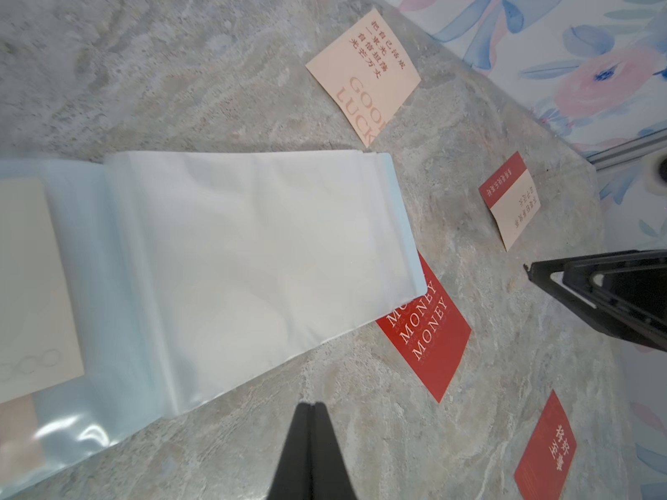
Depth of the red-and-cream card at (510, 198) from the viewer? About 43 centimetres.
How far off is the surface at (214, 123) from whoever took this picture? About 21 centimetres.
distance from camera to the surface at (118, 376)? About 13 centimetres.
